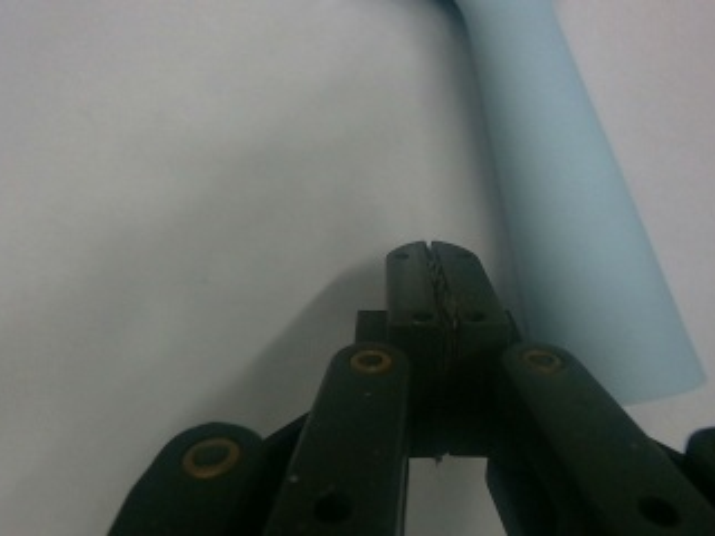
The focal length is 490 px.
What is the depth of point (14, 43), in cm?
13.0
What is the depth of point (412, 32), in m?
0.136
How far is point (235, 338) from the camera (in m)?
0.121
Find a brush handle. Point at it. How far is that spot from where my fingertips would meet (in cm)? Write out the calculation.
Where the fingertips would meet: pixel (423, 300), depth ≈ 11.4 cm
Brush handle: pixel (599, 309), depth ≈ 9.7 cm
Ahead = object depth − fingertip depth = 9.7 − 11.4 = -1.7 cm
Right of the fingertips ≈ 3.4 cm
Down from the fingertips ≈ 0.1 cm
Total distance = √(ahead² + right² + down²) = √((-1.7)² + 3.4² + 0.1²) = 3.8 cm
